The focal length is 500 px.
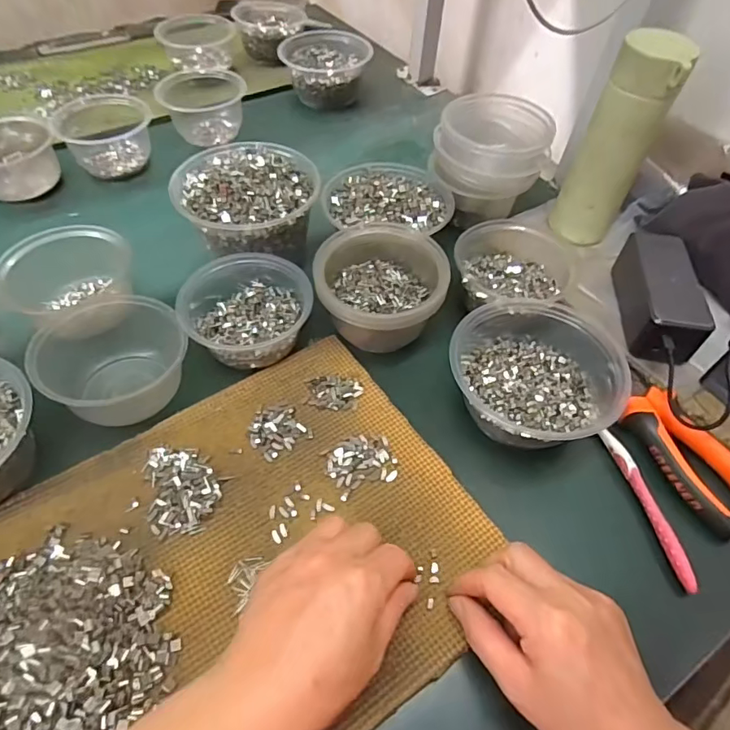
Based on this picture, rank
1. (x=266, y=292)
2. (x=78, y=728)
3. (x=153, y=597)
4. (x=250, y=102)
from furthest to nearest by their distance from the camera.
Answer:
(x=250, y=102) > (x=266, y=292) > (x=153, y=597) > (x=78, y=728)

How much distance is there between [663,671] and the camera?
0.34m

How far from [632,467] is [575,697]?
0.629 ft

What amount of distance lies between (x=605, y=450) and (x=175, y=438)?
349 mm

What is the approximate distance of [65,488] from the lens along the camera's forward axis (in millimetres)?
374

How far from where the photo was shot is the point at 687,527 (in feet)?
1.26

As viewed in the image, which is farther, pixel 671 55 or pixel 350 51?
pixel 350 51

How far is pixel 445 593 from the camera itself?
330 mm

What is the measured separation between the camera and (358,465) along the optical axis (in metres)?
0.39

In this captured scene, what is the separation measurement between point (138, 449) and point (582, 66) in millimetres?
695

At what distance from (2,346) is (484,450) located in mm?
454

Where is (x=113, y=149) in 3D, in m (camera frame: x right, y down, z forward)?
(-0.327, -0.280, 0.646)

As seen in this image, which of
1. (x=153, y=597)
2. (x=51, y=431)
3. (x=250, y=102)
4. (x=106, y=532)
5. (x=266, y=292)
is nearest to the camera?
(x=153, y=597)

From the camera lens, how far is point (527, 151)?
527 mm

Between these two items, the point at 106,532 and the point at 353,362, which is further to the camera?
the point at 353,362

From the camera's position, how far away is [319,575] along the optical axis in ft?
0.85

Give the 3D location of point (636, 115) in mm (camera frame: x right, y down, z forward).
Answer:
(246, -226, 450)

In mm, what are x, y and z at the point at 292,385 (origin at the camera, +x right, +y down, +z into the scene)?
(-63, 18, 433)

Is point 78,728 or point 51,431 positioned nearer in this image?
point 78,728

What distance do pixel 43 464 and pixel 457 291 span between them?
1.257ft

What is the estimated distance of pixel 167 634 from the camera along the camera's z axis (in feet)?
1.02

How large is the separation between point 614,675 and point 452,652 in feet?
0.31

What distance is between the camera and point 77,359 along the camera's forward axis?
419 mm
